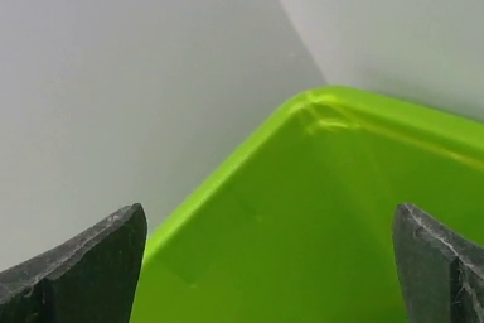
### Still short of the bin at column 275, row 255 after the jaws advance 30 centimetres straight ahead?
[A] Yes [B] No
[B] No

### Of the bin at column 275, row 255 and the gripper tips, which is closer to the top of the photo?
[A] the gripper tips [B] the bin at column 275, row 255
[A] the gripper tips

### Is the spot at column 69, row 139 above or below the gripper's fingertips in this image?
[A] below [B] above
[B] above

